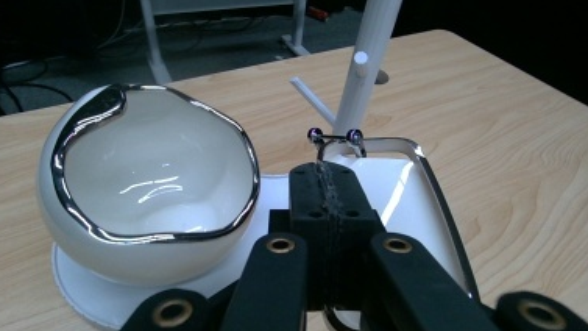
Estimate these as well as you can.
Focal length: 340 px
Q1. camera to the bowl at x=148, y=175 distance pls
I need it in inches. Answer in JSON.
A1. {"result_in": 10.3}

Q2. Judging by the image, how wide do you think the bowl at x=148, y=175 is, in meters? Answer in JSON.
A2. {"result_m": 0.118}

